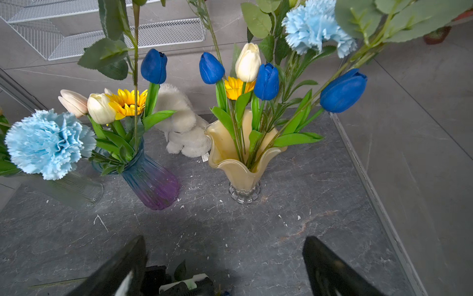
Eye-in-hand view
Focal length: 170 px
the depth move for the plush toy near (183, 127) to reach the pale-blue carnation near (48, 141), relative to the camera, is closer
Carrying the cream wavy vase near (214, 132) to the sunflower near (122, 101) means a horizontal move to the left in the frame.
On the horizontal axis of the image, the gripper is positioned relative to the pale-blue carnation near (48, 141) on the right.
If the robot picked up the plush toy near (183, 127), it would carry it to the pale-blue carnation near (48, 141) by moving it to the left in the frame.
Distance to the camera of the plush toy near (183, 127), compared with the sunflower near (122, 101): farther.
